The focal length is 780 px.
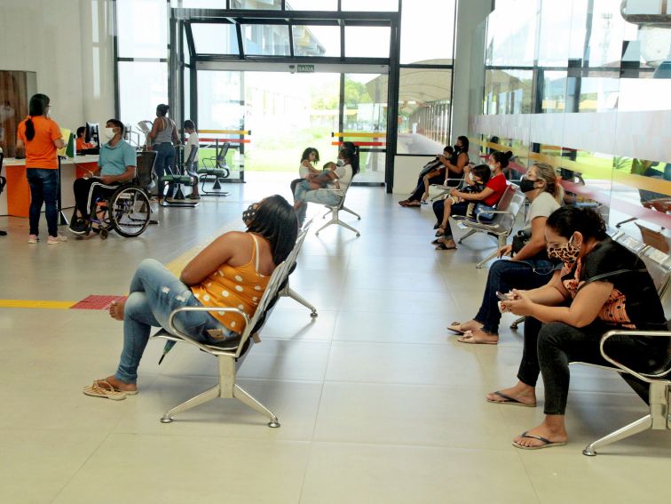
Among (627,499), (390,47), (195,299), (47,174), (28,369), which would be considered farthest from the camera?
(390,47)

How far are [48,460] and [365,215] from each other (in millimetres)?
8381

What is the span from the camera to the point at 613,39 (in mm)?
5304

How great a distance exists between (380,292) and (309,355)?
1782mm

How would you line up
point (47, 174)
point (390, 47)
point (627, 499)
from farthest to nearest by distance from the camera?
point (390, 47)
point (47, 174)
point (627, 499)

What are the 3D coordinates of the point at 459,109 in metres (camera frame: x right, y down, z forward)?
(2.37, -2.72, 15.02)

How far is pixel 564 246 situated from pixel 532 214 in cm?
199

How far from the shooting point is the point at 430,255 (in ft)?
26.3

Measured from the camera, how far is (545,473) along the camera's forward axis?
10.2 feet

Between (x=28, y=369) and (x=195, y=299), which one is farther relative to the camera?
(x=28, y=369)

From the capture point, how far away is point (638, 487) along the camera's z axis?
298 centimetres

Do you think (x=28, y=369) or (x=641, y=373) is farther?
(x=28, y=369)

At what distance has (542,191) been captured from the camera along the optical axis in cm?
550

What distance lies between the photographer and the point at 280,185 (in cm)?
1562

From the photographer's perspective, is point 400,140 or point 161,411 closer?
point 161,411

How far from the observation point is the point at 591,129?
226 inches

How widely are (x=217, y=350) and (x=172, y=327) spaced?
8.8 inches

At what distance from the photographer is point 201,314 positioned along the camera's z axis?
349 centimetres

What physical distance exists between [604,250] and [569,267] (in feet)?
0.96

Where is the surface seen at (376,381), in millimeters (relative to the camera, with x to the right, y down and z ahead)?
(217, 682, 4124)

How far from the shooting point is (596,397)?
3.97m

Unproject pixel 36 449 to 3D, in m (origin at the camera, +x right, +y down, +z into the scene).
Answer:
(-1.22, 0.80, 3.20)

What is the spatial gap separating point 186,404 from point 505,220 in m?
4.88
